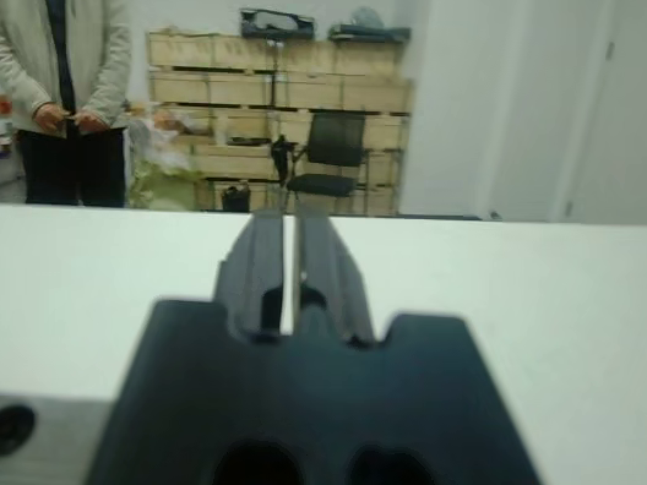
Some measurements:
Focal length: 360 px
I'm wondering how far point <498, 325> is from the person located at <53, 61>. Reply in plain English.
The actual distance between the person located at <53, 61> and point <498, 325> is close to 1.275 meters.
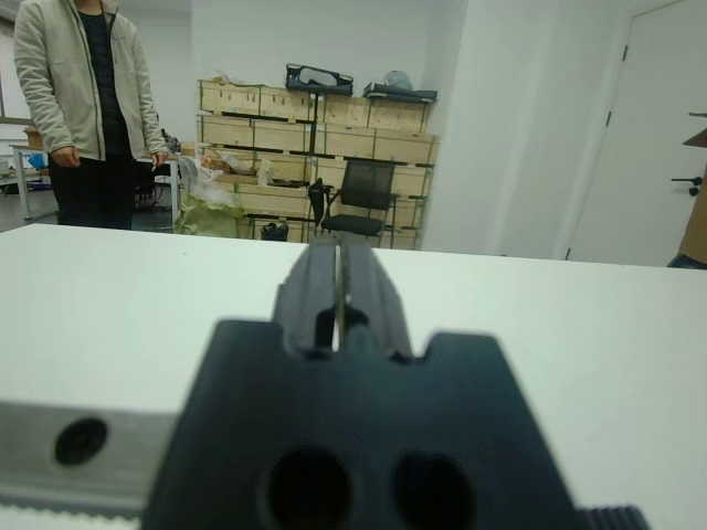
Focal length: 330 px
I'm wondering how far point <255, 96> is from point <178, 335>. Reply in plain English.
The actual distance between point <178, 335> and point <255, 96> is close to 2.798 meters.
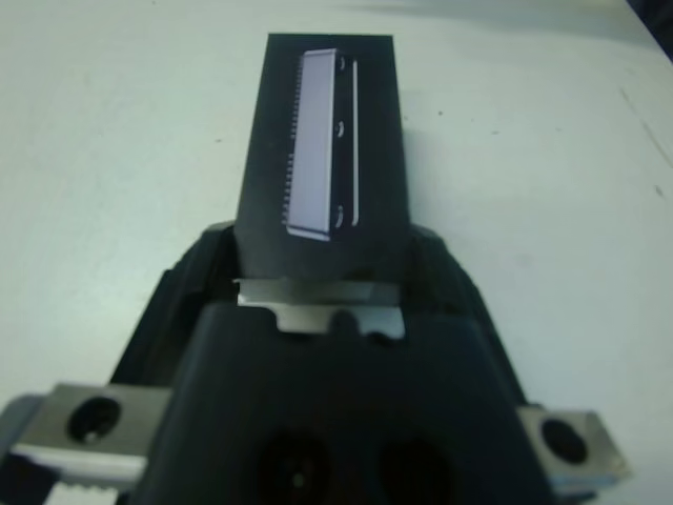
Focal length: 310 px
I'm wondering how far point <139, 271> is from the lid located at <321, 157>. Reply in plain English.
The actual distance between the lid located at <321, 157> and point <139, 271> is close to 0.094 meters.
